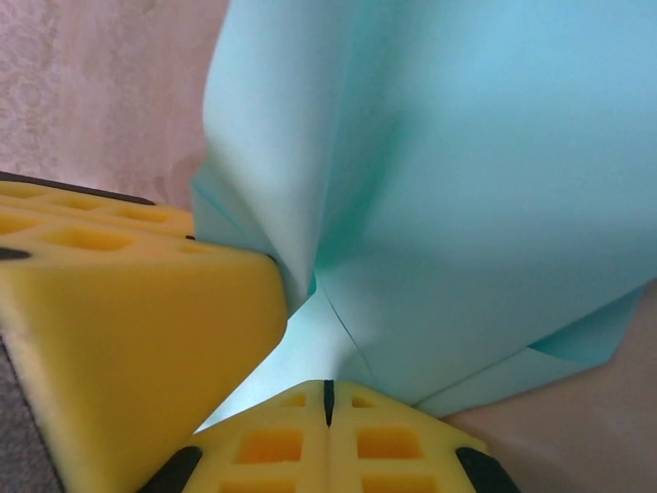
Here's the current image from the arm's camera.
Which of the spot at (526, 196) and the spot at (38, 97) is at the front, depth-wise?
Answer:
The spot at (526, 196)
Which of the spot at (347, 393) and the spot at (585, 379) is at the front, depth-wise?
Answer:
The spot at (585, 379)
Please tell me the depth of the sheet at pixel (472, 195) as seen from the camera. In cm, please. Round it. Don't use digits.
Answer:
Seven centimetres
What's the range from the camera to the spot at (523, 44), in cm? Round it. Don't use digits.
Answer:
Six centimetres
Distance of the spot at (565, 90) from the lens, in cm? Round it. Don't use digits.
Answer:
Six centimetres
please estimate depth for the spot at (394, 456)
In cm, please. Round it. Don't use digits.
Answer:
Seven centimetres
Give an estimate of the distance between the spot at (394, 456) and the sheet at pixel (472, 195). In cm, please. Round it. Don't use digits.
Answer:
Five centimetres
